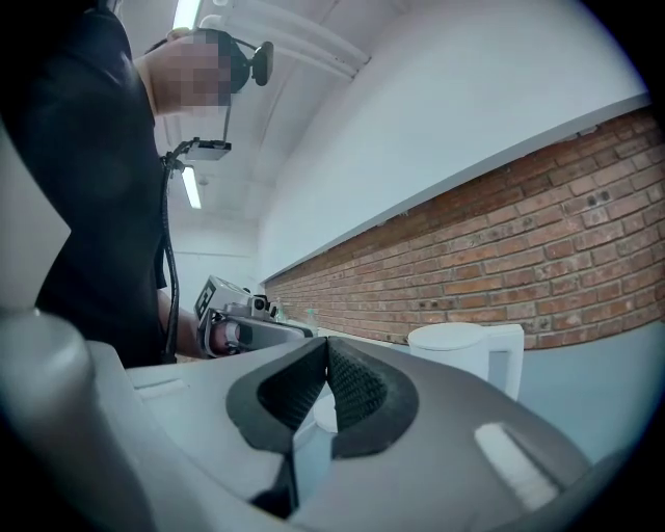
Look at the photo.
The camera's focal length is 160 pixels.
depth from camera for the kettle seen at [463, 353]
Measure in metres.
About 0.163 metres
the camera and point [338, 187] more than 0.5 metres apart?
Yes
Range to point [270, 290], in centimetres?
About 307.8 centimetres
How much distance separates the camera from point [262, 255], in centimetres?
About 310.8 centimetres
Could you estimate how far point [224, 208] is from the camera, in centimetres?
About 301.4 centimetres
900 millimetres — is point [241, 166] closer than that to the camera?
No
